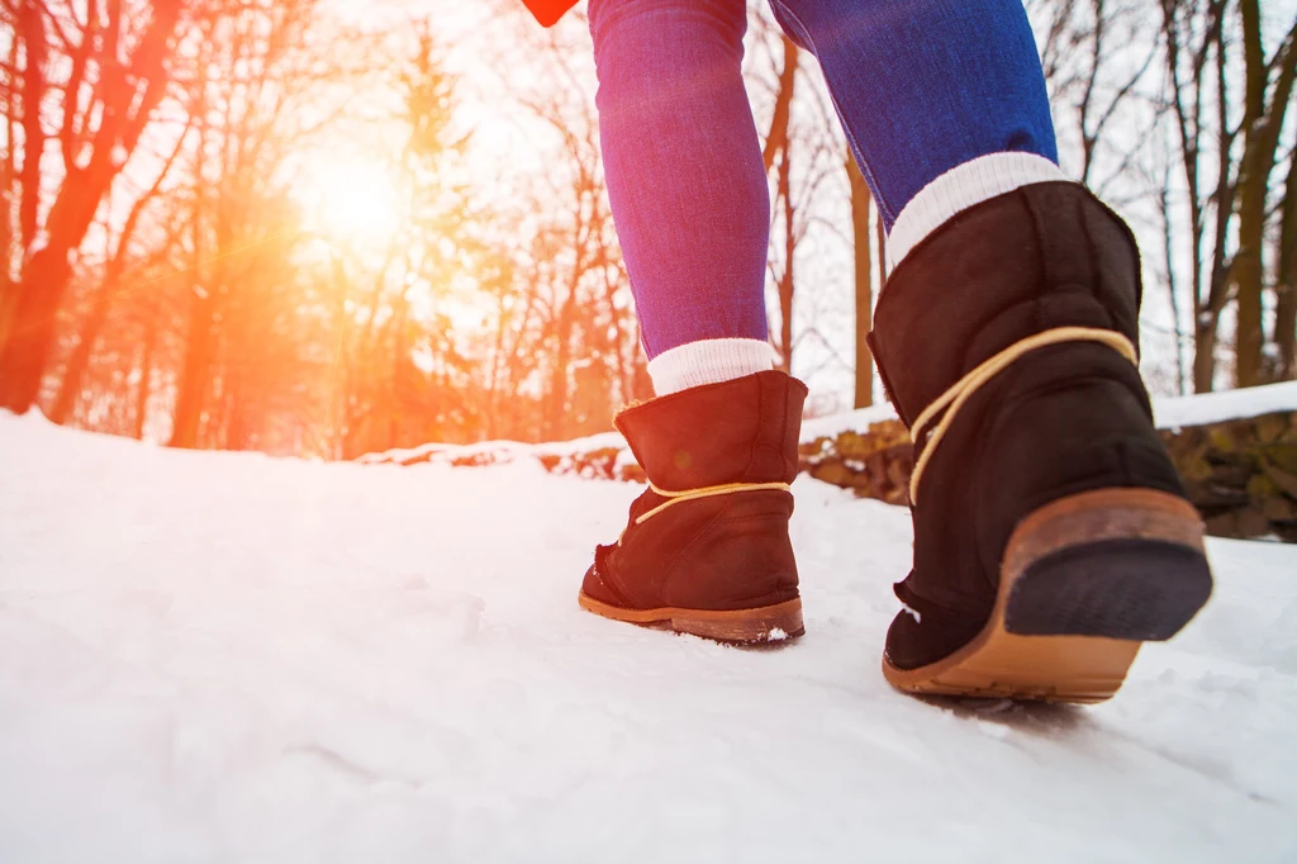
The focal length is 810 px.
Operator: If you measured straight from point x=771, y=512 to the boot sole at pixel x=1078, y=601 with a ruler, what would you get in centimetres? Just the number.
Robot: 24.2
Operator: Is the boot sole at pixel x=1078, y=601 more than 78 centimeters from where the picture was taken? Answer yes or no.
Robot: no
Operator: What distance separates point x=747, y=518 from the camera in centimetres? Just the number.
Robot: 53.3
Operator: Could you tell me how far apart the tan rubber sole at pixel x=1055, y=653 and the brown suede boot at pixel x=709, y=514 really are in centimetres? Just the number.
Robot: 23.6
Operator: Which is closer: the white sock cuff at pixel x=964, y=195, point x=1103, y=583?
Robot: point x=1103, y=583
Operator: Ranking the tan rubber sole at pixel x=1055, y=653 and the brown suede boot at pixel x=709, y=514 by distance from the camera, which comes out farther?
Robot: brown suede boot
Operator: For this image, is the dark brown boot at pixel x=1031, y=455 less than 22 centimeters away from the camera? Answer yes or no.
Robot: no
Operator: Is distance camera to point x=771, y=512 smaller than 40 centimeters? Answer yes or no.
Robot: no
